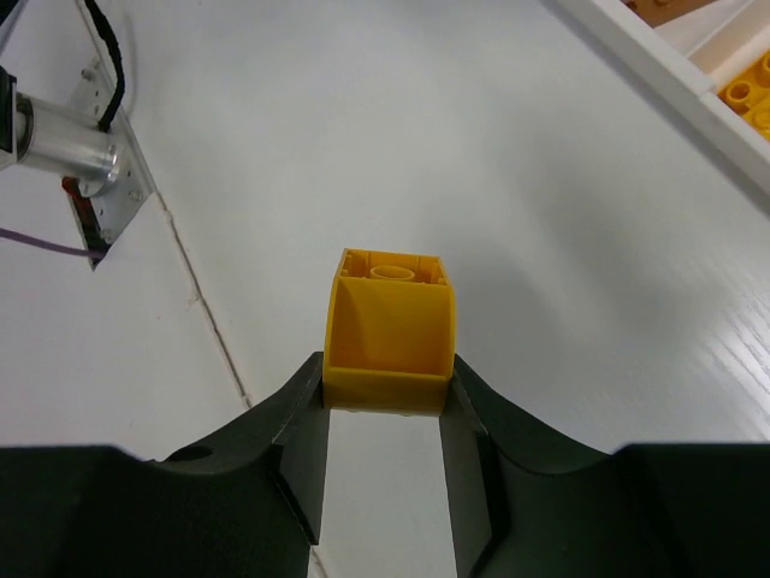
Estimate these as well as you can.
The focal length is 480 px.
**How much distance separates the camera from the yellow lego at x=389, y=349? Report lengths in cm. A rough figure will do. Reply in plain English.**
From the lens, the yellow lego at x=389, y=349 is about 12 cm away.

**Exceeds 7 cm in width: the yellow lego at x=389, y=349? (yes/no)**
No

